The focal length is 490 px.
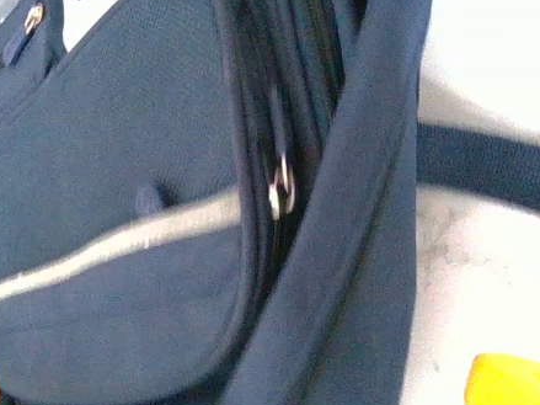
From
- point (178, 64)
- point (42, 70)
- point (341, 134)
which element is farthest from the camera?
point (42, 70)

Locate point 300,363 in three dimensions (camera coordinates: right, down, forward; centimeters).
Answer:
(0.8, 4.5, 13.8)

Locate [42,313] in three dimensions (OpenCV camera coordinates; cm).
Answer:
(-11.5, 5.6, 23.5)

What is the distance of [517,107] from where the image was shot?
0.577 ft

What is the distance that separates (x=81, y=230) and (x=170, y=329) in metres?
0.08

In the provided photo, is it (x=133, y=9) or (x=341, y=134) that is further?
(x=133, y=9)

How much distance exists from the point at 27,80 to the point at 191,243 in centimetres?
17.5

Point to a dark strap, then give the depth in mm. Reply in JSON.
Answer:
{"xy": [351, 260], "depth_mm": 138}

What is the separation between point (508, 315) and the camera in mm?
182

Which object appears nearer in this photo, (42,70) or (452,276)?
(452,276)

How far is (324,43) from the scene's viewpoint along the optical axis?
163mm

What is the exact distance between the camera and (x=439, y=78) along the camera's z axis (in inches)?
7.50

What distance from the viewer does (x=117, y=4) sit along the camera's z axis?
205 millimetres

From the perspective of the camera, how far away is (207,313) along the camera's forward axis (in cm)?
16.3

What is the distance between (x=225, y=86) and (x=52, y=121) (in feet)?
0.39

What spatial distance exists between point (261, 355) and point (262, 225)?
38mm

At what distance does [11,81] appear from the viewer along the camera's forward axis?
11.09 inches

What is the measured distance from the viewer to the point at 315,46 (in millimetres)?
162
